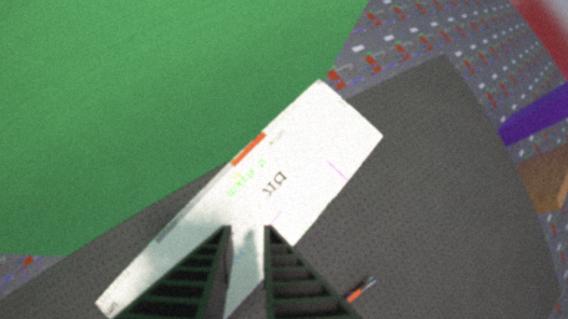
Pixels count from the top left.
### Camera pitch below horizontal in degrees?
approx. 68°

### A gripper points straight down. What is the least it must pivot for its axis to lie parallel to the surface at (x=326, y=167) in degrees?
approx. 90°

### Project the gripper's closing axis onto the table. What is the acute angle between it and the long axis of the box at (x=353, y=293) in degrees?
approx. 33°

